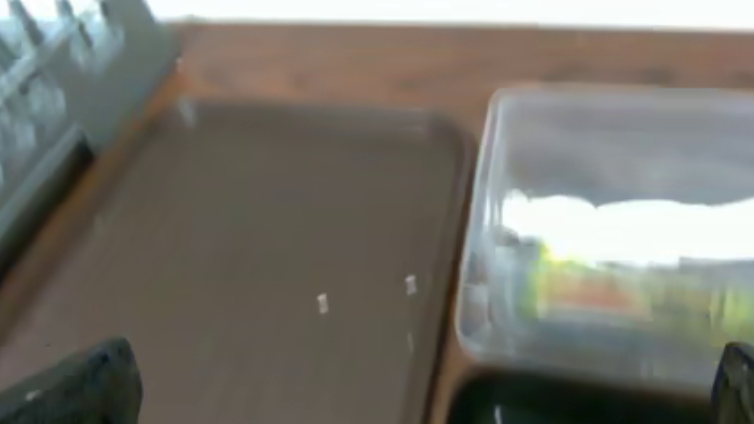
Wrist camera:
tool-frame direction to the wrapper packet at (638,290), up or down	down
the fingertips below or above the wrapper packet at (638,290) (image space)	below
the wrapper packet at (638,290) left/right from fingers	right: 12.9 cm
